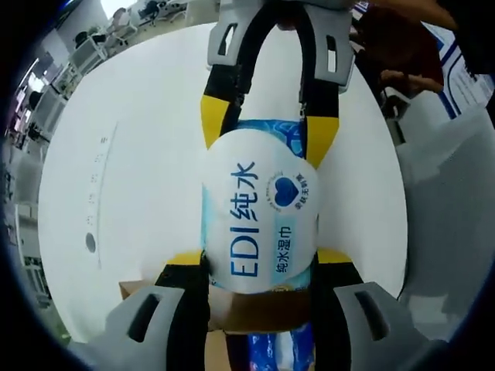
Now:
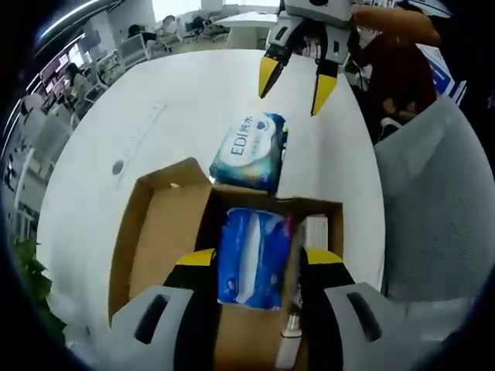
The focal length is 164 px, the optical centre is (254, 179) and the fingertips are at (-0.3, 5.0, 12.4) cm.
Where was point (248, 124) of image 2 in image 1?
[251, 190]
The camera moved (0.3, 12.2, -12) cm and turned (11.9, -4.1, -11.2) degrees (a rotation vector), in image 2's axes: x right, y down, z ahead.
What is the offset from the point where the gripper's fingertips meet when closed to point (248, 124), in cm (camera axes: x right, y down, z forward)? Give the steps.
Match in image 1: (251, 190)
Lens distortion: small
Without the rotation = (251, 190) rotated by (-11.9, 4.1, 11.2) degrees = (257, 225)
Disparity in y = 225 - 124 = 101 px
Pixels from centre = 225 - 179 = 46 px
Depth = (focal length * move down - pixels from centre * move ahead) / disparity = (164 * 12.2 - 46 * (-12)) / 101 = (2000.8 - (-552)) / 101 = 2552.8 / 101 = 25.3 cm
Right of the camera ~ -1.0 cm
Down from the camera ~ -8.8 cm
From the fingertips = (right, down, depth) - fingertips = (-1.0, -8.8, 25.3) - (-0.3, 5.0, 12.4) = (-0.7, -13.8, 12.9) cm
Between the fingers? no
